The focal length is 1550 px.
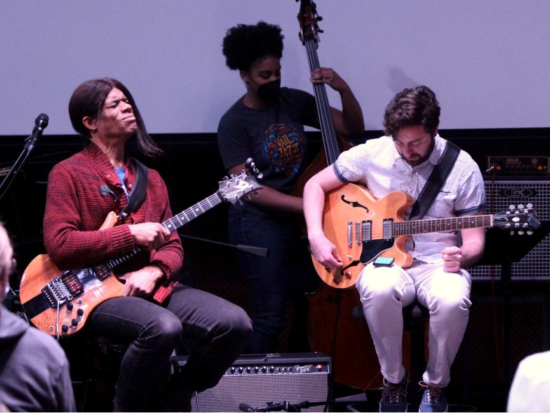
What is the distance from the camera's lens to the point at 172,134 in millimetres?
8809

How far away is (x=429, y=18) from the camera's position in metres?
8.63

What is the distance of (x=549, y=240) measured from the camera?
8.13 m

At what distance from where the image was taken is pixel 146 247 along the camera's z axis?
255 inches

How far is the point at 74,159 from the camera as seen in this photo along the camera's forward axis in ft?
21.8

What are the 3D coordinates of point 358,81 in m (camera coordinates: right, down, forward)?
(0.47, -0.70, 8.73)

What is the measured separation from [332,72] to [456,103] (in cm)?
91

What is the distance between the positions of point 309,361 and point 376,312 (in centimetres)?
67

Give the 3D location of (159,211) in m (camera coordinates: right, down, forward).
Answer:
(-0.51, 0.02, 6.86)

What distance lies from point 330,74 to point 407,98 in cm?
134

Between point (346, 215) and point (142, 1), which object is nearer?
point (346, 215)

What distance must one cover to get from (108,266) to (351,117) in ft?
7.08

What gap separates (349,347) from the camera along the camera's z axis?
299 inches

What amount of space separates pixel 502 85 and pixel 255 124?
4.88 ft

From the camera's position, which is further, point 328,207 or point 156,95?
point 156,95

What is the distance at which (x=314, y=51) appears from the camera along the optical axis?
27.0 ft

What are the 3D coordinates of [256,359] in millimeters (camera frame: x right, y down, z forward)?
(-83, 693, 6998)

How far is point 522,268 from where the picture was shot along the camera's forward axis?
8.17 metres

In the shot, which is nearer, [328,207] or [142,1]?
[328,207]

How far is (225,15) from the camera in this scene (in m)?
8.79

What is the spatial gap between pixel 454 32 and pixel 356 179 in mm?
1719
